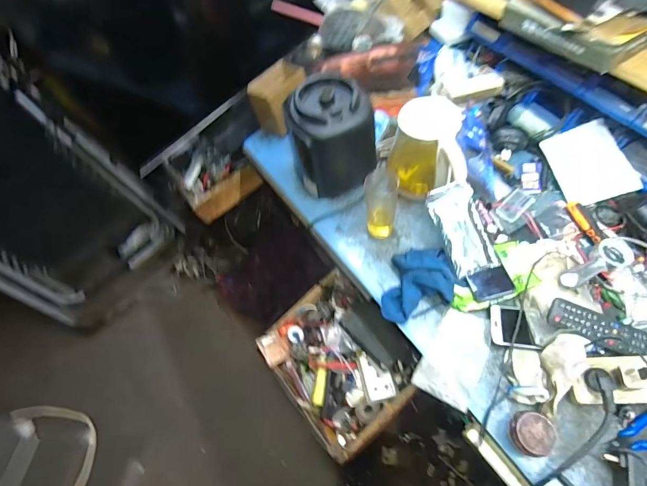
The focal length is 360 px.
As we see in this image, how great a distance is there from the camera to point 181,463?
1401 millimetres

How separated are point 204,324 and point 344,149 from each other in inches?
46.28

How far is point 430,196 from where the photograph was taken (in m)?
0.729

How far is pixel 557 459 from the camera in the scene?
0.562m

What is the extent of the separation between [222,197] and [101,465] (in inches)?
43.47

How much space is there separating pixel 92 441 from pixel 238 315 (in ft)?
2.035

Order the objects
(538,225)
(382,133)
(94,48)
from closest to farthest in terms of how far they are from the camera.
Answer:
(538,225)
(382,133)
(94,48)

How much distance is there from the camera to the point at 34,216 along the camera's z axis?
4.915 ft

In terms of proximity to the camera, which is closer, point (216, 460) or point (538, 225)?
point (538, 225)

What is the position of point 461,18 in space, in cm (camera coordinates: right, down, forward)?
(37.2, -60.2, 95.1)

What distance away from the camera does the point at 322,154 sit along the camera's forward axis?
74.9 centimetres

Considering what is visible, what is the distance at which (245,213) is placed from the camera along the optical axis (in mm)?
1666

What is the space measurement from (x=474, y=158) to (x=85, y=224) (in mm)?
1638

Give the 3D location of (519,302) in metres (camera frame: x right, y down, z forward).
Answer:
(0.369, 0.110, 0.674)

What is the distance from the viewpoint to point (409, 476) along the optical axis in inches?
48.83

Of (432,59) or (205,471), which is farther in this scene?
(205,471)

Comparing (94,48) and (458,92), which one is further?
(94,48)

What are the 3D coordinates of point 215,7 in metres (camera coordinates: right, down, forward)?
(-0.326, -0.718, 1.105)

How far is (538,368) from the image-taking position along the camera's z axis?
24.05 inches

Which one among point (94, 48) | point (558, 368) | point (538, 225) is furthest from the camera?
point (94, 48)

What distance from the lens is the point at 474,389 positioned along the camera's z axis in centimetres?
62.6

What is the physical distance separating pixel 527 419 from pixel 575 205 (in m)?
0.452

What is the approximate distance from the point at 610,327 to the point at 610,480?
0.765 feet
